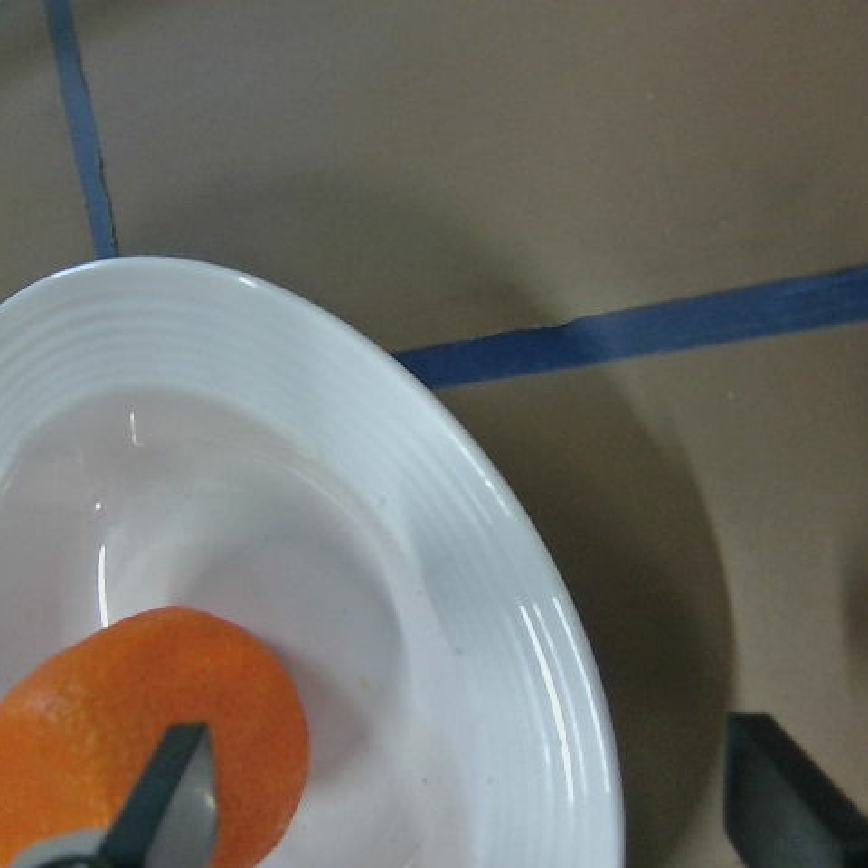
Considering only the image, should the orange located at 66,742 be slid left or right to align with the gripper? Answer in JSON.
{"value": "right"}
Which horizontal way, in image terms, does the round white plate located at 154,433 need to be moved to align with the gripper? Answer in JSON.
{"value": "right"}
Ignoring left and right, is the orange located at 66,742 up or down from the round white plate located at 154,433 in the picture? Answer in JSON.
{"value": "down"}
